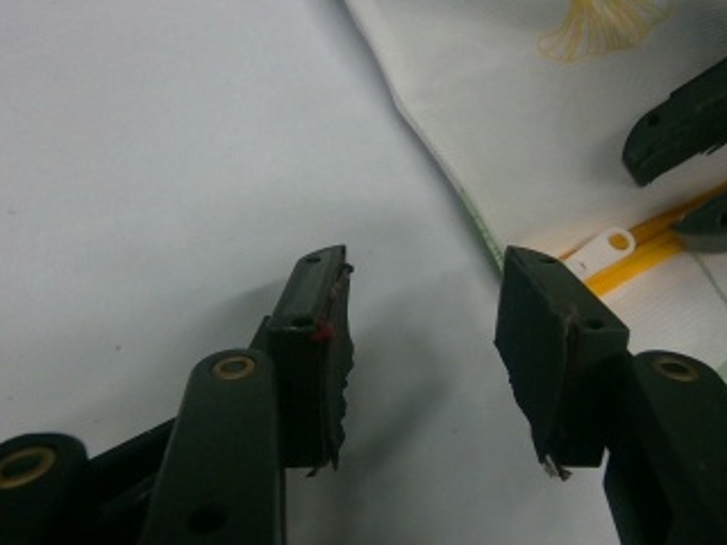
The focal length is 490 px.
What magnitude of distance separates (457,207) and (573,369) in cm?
7.5

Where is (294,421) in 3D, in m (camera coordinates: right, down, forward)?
(-0.010, 0.023, 0.075)

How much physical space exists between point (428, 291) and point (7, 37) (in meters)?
0.139

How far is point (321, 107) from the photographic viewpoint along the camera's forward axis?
145 mm

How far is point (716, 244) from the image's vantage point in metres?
0.125

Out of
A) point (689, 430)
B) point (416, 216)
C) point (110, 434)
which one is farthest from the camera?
point (416, 216)

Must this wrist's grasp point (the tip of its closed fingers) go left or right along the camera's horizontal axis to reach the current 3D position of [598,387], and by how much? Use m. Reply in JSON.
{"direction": "right", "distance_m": 0.021}

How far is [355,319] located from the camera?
12.3 cm

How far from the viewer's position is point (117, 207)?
0.127 meters

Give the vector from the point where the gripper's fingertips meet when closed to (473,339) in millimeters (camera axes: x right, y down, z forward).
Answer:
(15, 9, 11)

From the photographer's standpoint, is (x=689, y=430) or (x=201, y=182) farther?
(x=201, y=182)

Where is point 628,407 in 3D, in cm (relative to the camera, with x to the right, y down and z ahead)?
(3.5, 1.8, 6.3)

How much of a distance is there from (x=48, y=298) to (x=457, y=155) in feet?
0.365

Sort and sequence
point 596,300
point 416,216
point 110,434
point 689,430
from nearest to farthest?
point 689,430 < point 596,300 < point 110,434 < point 416,216

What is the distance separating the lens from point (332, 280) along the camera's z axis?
8.7 centimetres

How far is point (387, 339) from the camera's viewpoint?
0.400ft

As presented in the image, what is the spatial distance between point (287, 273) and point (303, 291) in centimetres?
4.3

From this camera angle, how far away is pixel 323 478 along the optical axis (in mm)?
109

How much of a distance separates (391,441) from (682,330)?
0.275 feet

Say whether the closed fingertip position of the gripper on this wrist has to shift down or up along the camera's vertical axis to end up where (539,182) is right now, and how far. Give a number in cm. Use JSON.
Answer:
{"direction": "up", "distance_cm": 3.4}

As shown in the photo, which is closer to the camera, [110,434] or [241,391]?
[241,391]

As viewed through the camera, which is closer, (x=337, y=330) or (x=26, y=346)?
(x=337, y=330)

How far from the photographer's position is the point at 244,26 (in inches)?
6.03

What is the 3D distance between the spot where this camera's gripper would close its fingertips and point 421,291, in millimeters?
15

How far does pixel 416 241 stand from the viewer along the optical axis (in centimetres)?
13.2

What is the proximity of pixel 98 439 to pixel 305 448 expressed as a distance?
0.189 feet

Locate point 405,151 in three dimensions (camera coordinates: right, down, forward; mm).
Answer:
(12, -35, 142)
